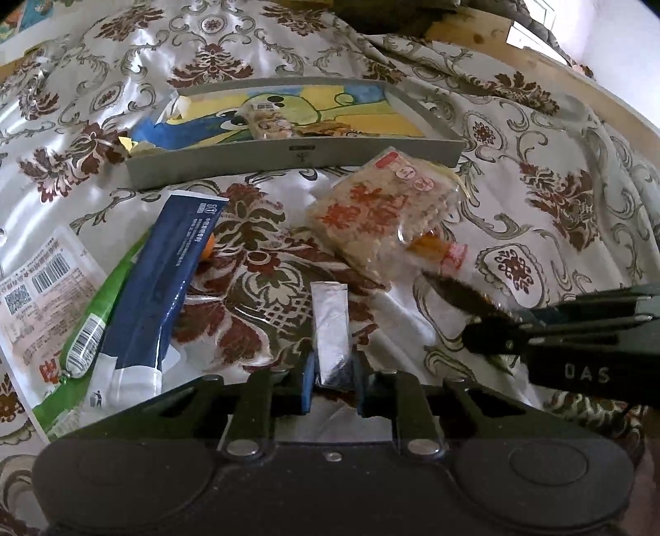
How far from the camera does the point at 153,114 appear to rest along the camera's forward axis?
11.62 inches

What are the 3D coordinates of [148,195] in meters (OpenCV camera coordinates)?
(-0.159, -0.077, 0.223)

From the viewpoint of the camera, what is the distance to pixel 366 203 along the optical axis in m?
0.207

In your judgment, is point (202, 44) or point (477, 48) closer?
point (202, 44)

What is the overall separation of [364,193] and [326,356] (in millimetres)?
119

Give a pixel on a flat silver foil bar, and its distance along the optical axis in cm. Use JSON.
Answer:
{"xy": [330, 326], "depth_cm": 16.5}

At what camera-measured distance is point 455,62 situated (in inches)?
18.16

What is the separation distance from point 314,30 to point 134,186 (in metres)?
0.566

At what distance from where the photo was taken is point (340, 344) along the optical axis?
158 millimetres

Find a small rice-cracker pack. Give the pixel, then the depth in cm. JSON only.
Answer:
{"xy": [268, 122], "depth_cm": 27.5}

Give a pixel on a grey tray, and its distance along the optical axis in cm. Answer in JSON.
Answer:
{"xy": [297, 155], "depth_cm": 26.1}

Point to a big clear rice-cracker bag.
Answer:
(380,215)

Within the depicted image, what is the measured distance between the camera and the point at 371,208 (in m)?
0.205

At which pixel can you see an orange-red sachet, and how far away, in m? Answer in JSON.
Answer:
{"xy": [448, 254], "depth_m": 0.203}

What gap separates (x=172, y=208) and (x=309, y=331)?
126 mm

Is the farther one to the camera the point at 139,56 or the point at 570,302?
the point at 139,56

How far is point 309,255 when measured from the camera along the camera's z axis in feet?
0.696

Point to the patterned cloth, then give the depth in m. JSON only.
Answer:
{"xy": [536, 136], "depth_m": 0.360}

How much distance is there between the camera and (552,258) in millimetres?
235

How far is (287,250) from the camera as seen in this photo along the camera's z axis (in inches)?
8.41

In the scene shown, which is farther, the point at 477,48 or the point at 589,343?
the point at 477,48

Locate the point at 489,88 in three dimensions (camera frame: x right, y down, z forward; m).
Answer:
(0.278, -0.351, 0.419)

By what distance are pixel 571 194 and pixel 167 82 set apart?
0.633 m
